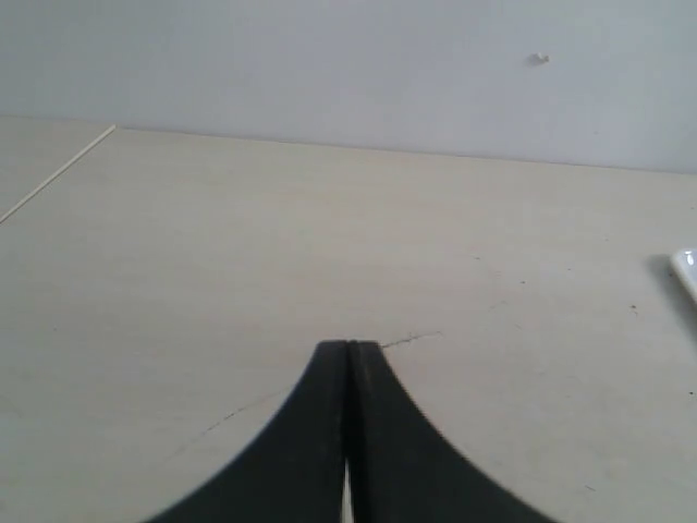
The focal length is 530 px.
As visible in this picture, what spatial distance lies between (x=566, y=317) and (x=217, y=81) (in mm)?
474

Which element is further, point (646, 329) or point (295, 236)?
point (295, 236)

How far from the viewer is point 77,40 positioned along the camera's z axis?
2.095 feet

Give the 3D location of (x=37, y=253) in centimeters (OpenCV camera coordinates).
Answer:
(-26.5, 1.4, 46.4)

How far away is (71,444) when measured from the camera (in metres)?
0.31

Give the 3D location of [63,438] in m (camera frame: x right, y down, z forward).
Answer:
(-0.163, 0.116, 0.312)

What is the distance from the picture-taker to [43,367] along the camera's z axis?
1.171 ft

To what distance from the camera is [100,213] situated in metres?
0.53

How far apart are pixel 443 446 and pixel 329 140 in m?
0.63

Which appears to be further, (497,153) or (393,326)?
(497,153)

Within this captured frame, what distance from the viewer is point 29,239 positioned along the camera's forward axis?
1.582 ft

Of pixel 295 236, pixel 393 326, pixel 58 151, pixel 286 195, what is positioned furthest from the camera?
pixel 58 151

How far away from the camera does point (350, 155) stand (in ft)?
2.20

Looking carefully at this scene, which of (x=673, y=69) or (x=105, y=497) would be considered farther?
(x=673, y=69)

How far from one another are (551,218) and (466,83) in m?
0.19

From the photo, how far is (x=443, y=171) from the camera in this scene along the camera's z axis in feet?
2.10

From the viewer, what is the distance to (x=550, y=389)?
0.36 metres

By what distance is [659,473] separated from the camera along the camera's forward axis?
31.0cm

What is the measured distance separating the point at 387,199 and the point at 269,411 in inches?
11.63

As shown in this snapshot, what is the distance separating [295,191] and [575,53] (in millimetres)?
347

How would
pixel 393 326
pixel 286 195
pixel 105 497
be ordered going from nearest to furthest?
pixel 105 497, pixel 393 326, pixel 286 195

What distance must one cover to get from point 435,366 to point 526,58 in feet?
1.32

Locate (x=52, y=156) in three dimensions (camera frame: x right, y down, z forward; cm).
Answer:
(-34.0, -9.3, 62.7)
